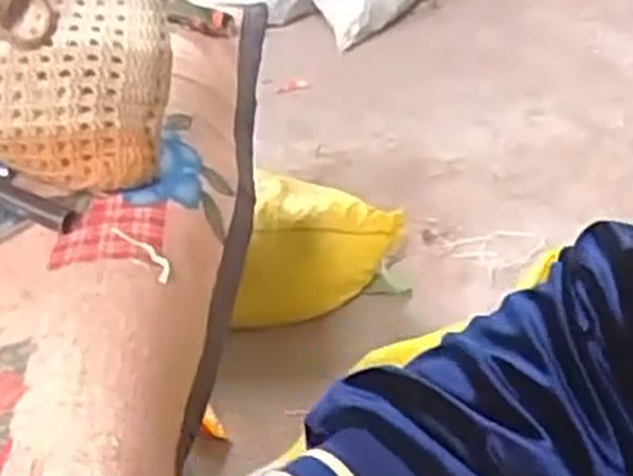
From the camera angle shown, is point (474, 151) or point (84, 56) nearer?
point (84, 56)

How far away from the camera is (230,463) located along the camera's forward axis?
1103mm

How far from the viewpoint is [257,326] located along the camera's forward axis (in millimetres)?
1338

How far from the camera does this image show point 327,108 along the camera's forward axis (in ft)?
6.43

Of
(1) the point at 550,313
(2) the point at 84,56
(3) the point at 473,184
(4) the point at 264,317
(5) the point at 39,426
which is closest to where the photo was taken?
(1) the point at 550,313

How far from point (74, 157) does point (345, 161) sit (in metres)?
1.17

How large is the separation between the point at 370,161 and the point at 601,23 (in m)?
0.83

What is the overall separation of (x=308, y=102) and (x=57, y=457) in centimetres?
160.5

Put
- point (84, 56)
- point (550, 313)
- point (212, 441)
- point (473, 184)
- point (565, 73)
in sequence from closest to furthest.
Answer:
point (550, 313)
point (84, 56)
point (212, 441)
point (473, 184)
point (565, 73)

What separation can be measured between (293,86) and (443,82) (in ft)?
1.10

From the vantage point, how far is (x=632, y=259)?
31.0 cm

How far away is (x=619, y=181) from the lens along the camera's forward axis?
159.2 centimetres

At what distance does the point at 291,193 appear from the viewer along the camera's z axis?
1.37 meters

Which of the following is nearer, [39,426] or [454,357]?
[454,357]

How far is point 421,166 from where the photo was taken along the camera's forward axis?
168.3 centimetres

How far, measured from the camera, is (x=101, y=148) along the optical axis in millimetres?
623

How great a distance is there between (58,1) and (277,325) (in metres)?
0.77

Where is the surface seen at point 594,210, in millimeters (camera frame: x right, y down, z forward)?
(481, -48, 1570)

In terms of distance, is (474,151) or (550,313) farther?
(474,151)

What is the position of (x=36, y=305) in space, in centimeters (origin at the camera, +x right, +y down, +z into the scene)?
(-16.2, 3.9, 52.9)

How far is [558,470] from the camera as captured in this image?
11.71 inches

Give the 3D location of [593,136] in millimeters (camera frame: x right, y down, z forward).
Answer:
(522, -191, 1711)

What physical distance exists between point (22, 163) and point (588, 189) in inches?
45.93
